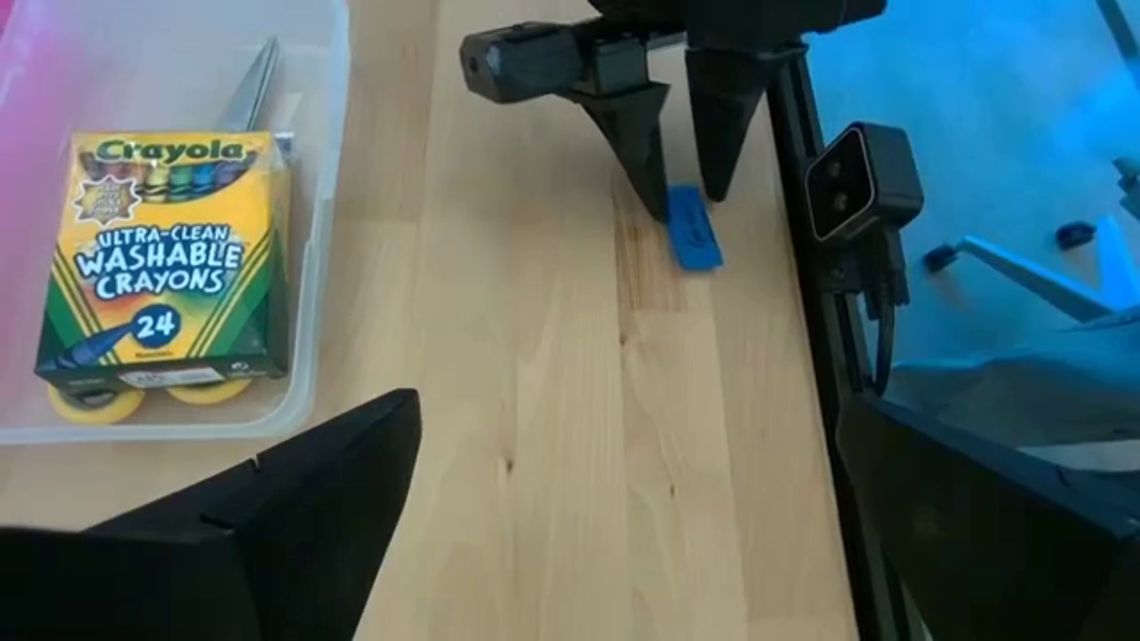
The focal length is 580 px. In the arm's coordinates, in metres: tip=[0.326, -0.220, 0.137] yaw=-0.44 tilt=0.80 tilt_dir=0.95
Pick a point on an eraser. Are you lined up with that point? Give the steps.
Eraser: at (693, 228)
Spot straight below the gripper: (541, 515)
Error right in the image: about 0.072 m
Error up in the image: about 0.138 m
Image right, in the arm's axes = (cos(yaw), sin(yaw)) = (cos(-0.44), sin(-0.44)) = (0.905, -0.426)
Image up, in the arm's axes = (-sin(yaw), cos(yaw)) = (0.426, 0.905)
Move = error right * image right + error up * image up = 0.072 * (0.905, -0.426) + 0.138 * (0.426, 0.905) = (0.124, 0.094) m
Goal = tip + move = (0.326, -0.220) + (0.124, 0.094) = (0.450, -0.126) m
Length of the move = sqrt(0.124^2 + 0.094^2) = 0.156 m
Lined up (within 0.02 m)? 0.156 >= 0.02, so no
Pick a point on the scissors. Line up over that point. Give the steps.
Scissors: at (255, 89)
Spot straight below the gripper: (541, 515)
Error right in the image: about -0.147 m
Error up in the image: about 0.195 m
Image right, in the arm's axes = (cos(yaw), sin(yaw)) = (cos(-0.44), sin(-0.44)) = (0.905, -0.426)
Image up, in the arm's axes = (-sin(yaw), cos(yaw)) = (0.426, 0.905)
Move = error right * image right + error up * image up = -0.147 * (0.905, -0.426) + 0.195 * (0.426, 0.905) = (-0.050, 0.239) m
Goal = tip + move = (0.326, -0.220) + (-0.050, 0.239) = (0.276, 0.019) m
Length of the move = sqrt((-0.050)^2 + 0.239^2) = 0.244 m
Lined up before the move (within 0.02 m)? 0.244 >= 0.02, so no
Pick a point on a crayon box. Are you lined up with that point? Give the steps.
Crayon box: at (157, 251)
Spot straight below the gripper: (541, 515)
Error right in the image: about -0.148 m
Error up in the image: about 0.084 m
Image right, in the arm's axes = (cos(yaw), sin(yaw)) = (cos(-0.44), sin(-0.44)) = (0.905, -0.426)
Image up, in the arm's axes = (-sin(yaw), cos(yaw)) = (0.426, 0.905)
Move = error right * image right + error up * image up = -0.148 * (0.905, -0.426) + 0.084 * (0.426, 0.905) = (-0.098, 0.139) m
Goal = tip + move = (0.326, -0.220) + (-0.098, 0.139) = (0.228, -0.081) m
Length of the move = sqrt((-0.098)^2 + 0.139^2) = 0.170 m
Lined up (within 0.02 m)? 0.170 >= 0.02, so no
